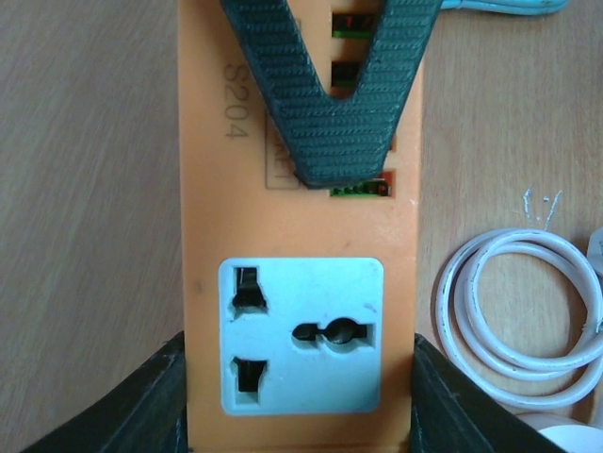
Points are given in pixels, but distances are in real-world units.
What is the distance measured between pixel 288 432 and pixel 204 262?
0.039 m

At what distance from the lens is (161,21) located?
310 mm

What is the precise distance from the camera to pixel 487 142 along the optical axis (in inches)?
10.45

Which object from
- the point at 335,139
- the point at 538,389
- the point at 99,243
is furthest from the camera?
the point at 99,243

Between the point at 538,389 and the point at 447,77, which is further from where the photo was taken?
the point at 447,77

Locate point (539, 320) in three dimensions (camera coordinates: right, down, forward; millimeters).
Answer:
(149, 60, 226)

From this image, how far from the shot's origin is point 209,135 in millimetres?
72

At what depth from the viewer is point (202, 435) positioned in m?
0.075

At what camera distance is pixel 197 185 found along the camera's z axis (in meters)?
0.073

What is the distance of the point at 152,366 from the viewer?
2.75 inches

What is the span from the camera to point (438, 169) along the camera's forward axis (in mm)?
260

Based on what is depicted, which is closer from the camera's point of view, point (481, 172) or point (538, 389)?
point (538, 389)

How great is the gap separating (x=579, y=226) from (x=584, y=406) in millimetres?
111

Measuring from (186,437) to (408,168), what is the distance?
73mm

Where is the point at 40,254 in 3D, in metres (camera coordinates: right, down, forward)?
(-0.176, 0.021, 0.250)

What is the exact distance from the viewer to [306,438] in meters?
0.076

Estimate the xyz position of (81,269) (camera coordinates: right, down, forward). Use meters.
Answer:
(-0.146, 0.031, 0.246)

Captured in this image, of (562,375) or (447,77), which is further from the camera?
(447,77)

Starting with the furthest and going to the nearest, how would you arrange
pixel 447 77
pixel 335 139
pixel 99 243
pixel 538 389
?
1. pixel 447 77
2. pixel 99 243
3. pixel 538 389
4. pixel 335 139

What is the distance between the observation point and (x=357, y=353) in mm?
75

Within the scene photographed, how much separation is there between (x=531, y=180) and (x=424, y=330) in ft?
0.432

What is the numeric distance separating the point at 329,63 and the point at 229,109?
0.022 meters

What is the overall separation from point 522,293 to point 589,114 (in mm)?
150
